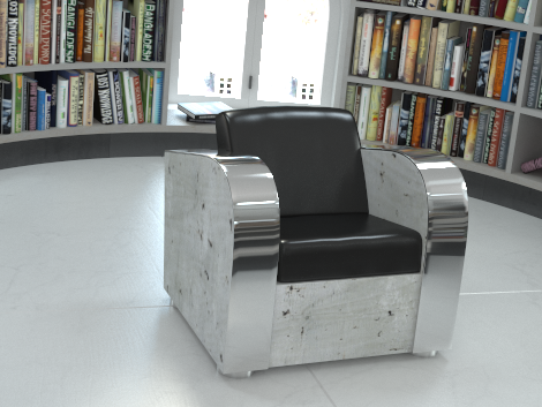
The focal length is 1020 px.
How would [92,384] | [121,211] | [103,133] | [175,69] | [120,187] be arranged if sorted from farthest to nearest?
[175,69] → [103,133] → [120,187] → [121,211] → [92,384]

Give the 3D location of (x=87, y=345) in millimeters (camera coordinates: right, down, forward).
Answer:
(-600, 461, 3347)

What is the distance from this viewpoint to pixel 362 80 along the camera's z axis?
532 centimetres

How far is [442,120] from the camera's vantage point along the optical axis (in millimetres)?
5274

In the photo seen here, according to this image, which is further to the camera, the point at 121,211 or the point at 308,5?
the point at 308,5

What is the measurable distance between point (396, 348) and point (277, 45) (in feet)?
93.7

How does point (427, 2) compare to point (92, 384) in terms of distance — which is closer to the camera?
point (92, 384)

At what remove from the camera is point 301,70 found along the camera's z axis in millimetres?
31966

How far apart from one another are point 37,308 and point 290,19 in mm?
28495

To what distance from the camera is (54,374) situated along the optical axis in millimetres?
3151

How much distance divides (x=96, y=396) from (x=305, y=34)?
96.0ft

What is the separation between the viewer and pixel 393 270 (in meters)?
3.33

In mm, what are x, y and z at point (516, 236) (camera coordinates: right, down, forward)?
(1109, 147, 4741)

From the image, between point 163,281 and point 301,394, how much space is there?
90 cm

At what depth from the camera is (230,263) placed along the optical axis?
309 centimetres

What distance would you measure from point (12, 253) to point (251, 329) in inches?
50.6

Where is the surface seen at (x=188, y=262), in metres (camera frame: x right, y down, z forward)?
(-0.28, 0.20, 3.46)

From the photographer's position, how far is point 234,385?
126 inches

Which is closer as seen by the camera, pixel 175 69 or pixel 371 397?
pixel 371 397

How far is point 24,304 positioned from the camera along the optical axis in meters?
3.58

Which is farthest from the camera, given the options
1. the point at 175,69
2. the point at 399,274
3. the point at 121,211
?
the point at 175,69

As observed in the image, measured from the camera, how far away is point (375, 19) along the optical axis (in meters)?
5.23

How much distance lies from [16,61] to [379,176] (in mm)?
2141
